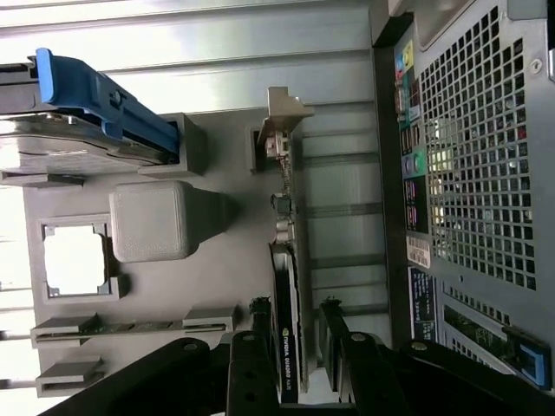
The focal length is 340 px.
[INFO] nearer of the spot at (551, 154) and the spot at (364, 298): The spot at (551, 154).
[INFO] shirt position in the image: Not found.
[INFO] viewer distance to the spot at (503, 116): 13.4cm.
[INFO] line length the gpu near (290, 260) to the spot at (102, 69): 21.7cm.
